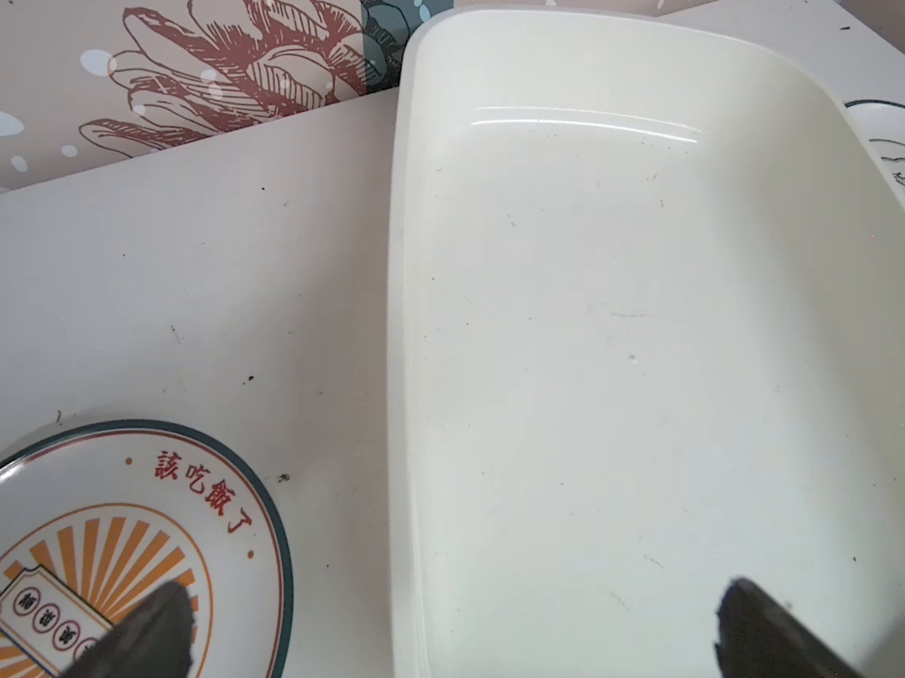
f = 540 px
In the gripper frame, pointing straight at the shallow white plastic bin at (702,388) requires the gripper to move down.
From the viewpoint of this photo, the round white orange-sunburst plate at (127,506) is 27 centimeters away.
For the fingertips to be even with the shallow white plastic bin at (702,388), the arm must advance 23 centimeters.
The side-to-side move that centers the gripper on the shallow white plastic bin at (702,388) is 17 centimeters to the right.
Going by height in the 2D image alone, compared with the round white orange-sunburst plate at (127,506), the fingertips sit lower.
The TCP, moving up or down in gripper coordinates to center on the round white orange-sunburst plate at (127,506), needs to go 12 centimeters down.
